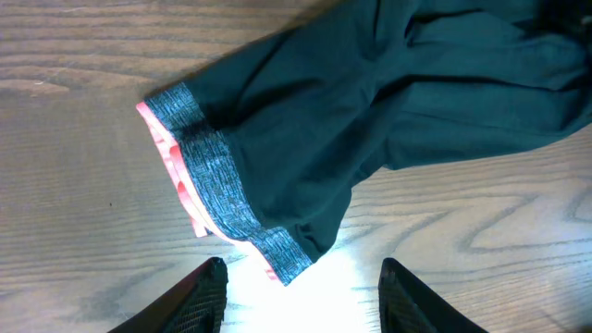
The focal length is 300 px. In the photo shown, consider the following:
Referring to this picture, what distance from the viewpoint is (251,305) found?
0.322 m

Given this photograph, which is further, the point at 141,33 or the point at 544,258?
the point at 544,258

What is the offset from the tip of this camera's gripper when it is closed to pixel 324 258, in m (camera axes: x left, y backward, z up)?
(-0.029, -0.231, -0.066)

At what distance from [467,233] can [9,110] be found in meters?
0.481

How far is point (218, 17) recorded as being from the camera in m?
0.283

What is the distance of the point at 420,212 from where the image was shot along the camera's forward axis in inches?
13.17

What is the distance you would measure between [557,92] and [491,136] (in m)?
0.089

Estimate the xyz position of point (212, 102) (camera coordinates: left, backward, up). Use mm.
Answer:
(82, -287, 62)

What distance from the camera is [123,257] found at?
0.299m

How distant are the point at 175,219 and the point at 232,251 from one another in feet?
0.217

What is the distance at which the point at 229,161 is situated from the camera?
0.261 meters

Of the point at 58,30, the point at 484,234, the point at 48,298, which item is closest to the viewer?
the point at 58,30

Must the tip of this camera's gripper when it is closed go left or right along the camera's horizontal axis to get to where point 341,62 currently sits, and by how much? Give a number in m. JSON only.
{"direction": "right", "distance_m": 0.043}

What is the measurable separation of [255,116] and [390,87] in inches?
5.56

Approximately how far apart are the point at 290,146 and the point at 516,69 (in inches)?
10.20

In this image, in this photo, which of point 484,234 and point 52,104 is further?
point 484,234

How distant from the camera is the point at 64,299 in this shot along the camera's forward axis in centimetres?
29.6

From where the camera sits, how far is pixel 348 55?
0.290m

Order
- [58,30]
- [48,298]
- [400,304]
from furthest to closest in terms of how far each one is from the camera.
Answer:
[48,298] → [58,30] → [400,304]

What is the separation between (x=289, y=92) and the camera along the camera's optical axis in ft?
0.941

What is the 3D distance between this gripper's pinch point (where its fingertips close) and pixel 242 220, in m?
0.181

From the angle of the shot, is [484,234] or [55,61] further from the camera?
[484,234]

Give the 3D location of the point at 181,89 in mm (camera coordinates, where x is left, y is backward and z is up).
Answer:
(110, -283, 73)

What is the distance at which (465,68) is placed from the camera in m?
0.312

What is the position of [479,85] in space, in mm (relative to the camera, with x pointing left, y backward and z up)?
(-191, -314, 86)

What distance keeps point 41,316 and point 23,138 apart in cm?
17.6

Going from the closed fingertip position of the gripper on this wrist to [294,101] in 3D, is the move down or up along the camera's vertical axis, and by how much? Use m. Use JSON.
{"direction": "up", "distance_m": 0.096}
